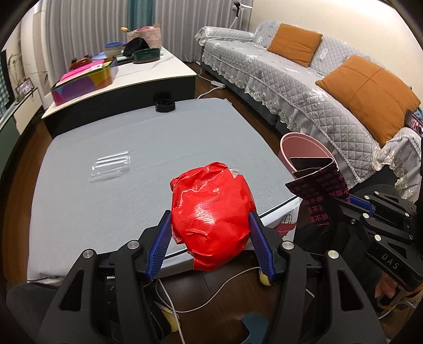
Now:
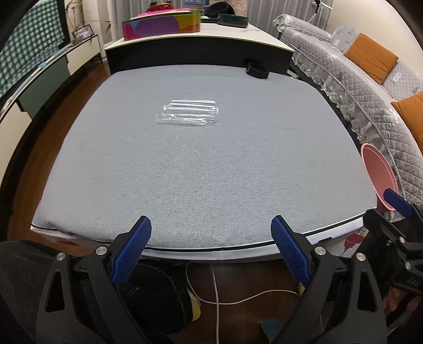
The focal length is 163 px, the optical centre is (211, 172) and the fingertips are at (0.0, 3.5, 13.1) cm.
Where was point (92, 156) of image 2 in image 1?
[55, 215]
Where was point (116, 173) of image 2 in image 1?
[73, 223]
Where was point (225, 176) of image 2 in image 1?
[142, 209]
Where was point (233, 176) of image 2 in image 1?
[149, 207]
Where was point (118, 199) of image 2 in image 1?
[80, 240]
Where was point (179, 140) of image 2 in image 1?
[107, 191]
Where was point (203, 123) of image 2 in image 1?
[120, 174]
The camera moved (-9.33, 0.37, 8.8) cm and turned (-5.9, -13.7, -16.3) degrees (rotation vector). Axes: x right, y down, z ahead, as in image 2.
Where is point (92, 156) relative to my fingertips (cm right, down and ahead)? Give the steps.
In image 1: (55, 215)
Lens distortion: too large to triangulate
Depth ~ 22.3 cm
Right of the camera ~ -20.3 cm
Down from the camera ~ -2.7 cm
From the fingertips = (right, down, depth) - fingertips = (-20.3, -2.7, 22.3) - (0.0, 3.5, 13.1) = (-20.3, -6.2, 9.2) cm
Would closing now pinch that exact spot? no
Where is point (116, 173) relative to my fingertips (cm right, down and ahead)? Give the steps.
In image 1: (73, 223)
Lens distortion: too large to triangulate
Depth ~ 21.1 cm
Right of the camera ~ -14.1 cm
Down from the camera ~ 0.1 cm
From the fingertips = (right, down, depth) - fingertips = (-14.1, 0.1, 21.1) - (0.0, 3.5, 13.1) = (-14.1, -3.4, 8.0) cm
Would closing now pinch that exact spot? no
